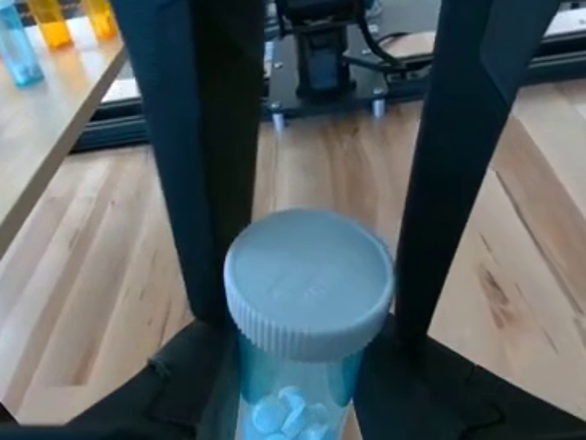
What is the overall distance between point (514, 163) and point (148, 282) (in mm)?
318

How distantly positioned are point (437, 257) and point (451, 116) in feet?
0.072

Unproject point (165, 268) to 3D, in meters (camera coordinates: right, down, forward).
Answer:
(-0.103, 0.039, 0.412)

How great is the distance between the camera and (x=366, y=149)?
50.4 cm

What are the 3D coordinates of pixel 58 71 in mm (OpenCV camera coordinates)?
(-177, -112, 383)

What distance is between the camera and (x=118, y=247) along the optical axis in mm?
441

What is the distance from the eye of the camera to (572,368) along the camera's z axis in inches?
11.77

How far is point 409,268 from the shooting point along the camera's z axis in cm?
8.6

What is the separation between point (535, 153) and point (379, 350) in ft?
1.403

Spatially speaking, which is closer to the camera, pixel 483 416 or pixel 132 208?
pixel 483 416

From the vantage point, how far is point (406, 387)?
0.246 ft

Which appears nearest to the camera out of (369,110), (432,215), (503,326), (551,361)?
(432,215)

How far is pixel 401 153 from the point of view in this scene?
1.607 feet

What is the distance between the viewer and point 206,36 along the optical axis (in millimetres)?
80

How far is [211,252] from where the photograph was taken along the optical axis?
0.289ft

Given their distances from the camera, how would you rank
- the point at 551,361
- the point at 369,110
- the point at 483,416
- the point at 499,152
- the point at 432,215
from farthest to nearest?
the point at 369,110, the point at 499,152, the point at 551,361, the point at 432,215, the point at 483,416

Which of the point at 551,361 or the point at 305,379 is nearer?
the point at 305,379

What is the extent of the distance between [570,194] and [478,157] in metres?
0.380

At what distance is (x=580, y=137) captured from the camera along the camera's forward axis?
0.469m

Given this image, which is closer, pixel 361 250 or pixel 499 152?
pixel 361 250

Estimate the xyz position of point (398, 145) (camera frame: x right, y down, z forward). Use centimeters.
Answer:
(9.8, -6.9, 50.1)

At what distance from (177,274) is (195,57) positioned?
342 millimetres

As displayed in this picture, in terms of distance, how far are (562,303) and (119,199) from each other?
383mm
